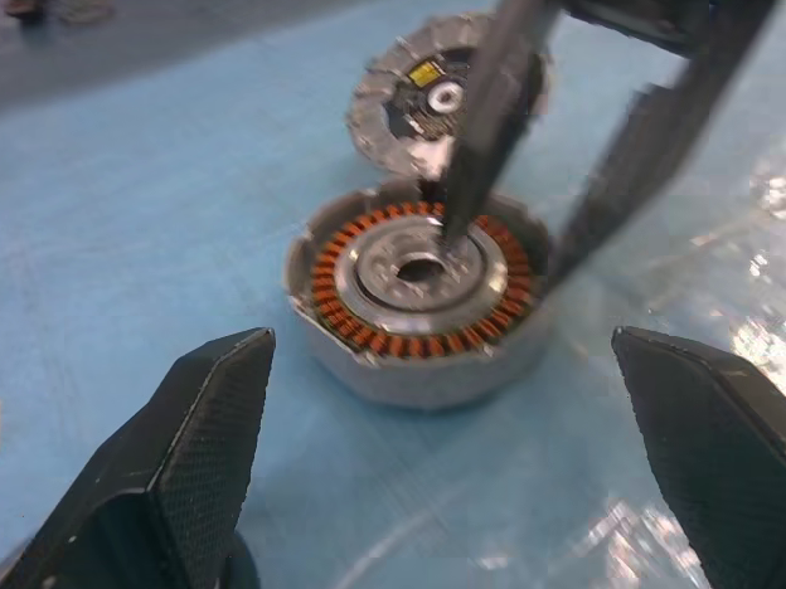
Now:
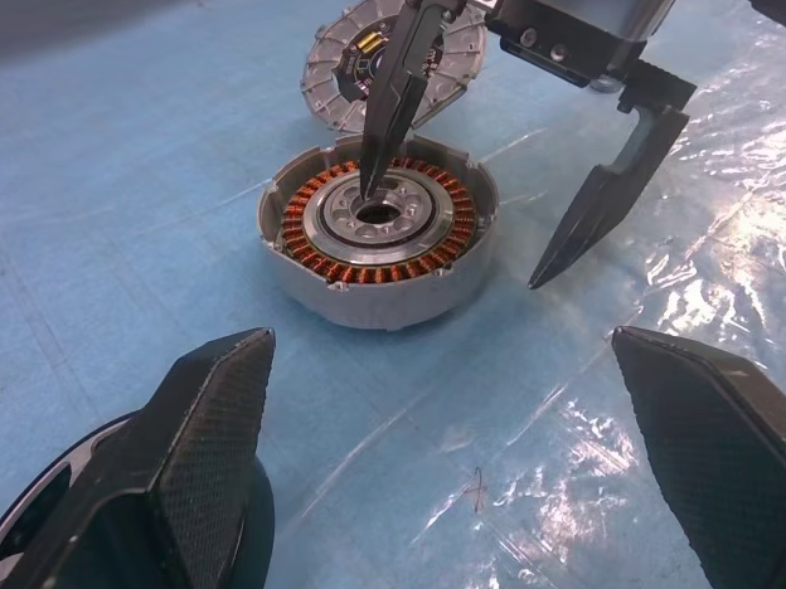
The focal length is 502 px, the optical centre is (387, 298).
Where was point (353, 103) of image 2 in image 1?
[400, 141]
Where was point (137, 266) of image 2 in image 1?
[161, 310]
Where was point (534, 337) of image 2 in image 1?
[596, 429]
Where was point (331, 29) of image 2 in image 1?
[383, 60]
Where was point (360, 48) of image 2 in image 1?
[414, 80]
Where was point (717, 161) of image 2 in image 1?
out of view
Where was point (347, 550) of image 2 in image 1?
out of view
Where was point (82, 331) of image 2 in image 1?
[95, 380]
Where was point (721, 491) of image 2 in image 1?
on the gripper
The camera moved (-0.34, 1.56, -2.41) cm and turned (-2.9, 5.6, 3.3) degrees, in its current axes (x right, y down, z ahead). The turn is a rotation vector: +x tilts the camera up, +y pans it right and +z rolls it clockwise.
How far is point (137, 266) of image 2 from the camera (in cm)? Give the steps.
Same point in image 1: (161, 310)
Lens distortion: small
Corrected for the turn = (161, 310) rotated by (2.9, -5.6, -3.3) degrees = (100, 300)
Disparity in x = 100 − 137 = -37 px
Pixels from centre = 100 − 387 = -287 px
Depth = (focal length × move right − pixels from centre × move ahead) ÷ disparity = (502 × (-0.34) − (-287) × (-2.41)) ÷ (-37) = (-170.68 − 691.67) ÷ (-37) = -862.35 ÷ (-37) = 23.3 cm
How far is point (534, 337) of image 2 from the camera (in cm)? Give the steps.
Same point in image 1: (596, 429)
Lens distortion: small
Corrected for the turn = (596, 429) rotated by (2.9, -5.6, -3.3) degrees = (545, 388)
Disparity in y = 388 − 337 = 51 px
Pixels from centre = 388 − 298 = 90 px
Depth = (focal length × move down − pixels from centre × move ahead) ÷ disparity = (502 × 1.56 − 90 × (-2.41)) ÷ 51 = (783.12 − (-216.9)) ÷ 51 = 1000.02 ÷ 51 = 19.6 cm
